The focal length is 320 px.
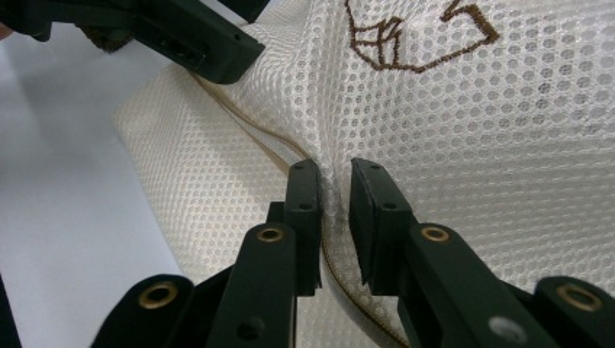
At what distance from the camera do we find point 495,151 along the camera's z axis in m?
0.09

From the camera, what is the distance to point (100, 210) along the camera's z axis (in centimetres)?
17.8

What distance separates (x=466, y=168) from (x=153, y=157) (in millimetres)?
165

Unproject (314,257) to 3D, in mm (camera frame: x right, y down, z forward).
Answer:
(2, 20, 74)

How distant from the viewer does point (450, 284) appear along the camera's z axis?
0.05 m

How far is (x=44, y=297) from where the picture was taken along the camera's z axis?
0.16m

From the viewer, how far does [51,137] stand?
20.9 cm

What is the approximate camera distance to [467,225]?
3.83 inches

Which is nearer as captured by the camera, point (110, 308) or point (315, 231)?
point (315, 231)

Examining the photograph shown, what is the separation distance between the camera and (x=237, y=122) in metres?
0.17

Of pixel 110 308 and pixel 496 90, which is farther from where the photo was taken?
pixel 110 308

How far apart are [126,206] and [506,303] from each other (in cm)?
18.3

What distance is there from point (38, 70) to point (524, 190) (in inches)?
12.54

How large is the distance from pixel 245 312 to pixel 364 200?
4.2cm

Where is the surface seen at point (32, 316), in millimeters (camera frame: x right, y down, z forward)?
(-137, 72, 157)

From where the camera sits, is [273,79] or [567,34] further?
[273,79]

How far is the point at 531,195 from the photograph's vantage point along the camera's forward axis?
8.8 cm
